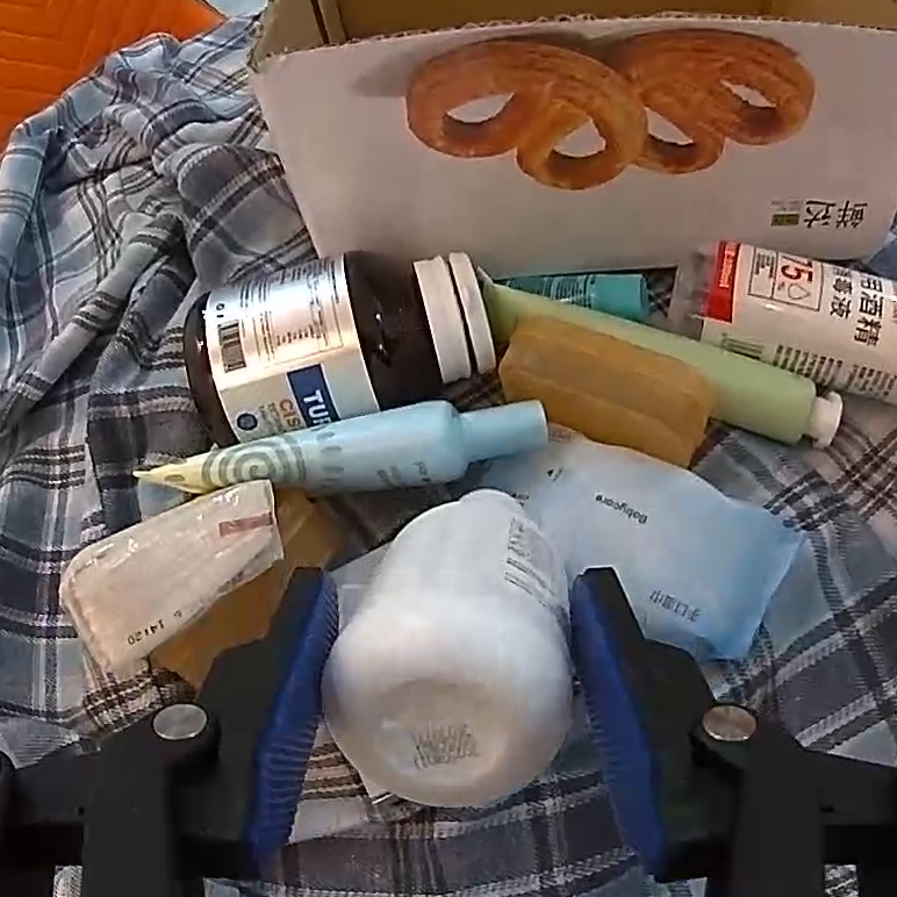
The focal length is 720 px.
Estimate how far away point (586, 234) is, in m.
0.225
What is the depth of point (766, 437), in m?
0.203
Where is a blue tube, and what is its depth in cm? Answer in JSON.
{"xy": [361, 454], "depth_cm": 18.2}
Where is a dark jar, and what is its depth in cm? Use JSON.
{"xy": [338, 338], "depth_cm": 19.2}
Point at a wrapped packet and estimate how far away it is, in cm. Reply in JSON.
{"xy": [176, 571], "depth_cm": 14.3}
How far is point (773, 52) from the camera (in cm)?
16.8
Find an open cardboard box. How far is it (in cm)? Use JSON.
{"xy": [594, 141], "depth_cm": 19.6}
